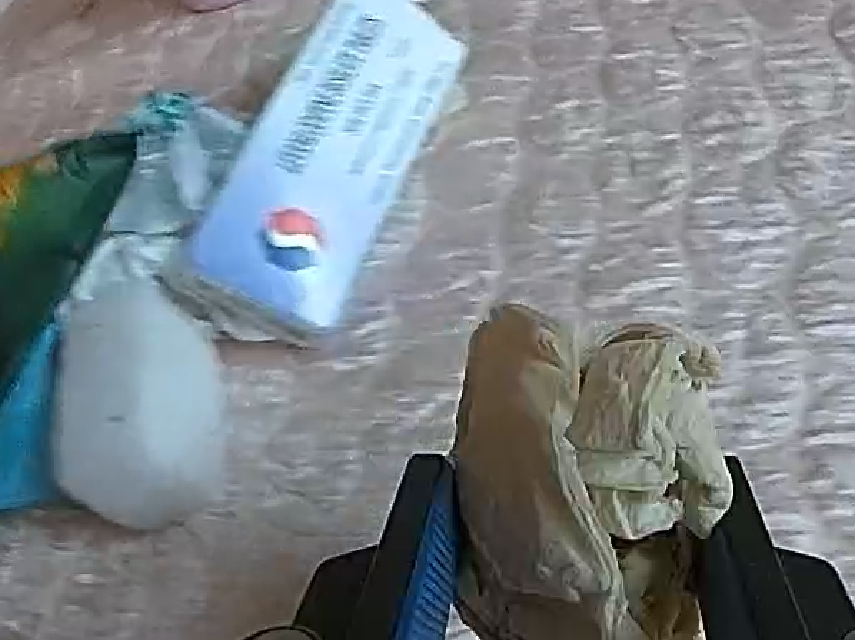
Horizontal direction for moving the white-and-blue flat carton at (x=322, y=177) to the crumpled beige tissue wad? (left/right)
right

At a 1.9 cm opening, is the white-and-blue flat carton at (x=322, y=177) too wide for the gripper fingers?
Yes.

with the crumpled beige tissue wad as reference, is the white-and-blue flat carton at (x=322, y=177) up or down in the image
up

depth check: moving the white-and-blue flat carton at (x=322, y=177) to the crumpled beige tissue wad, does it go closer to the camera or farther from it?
closer

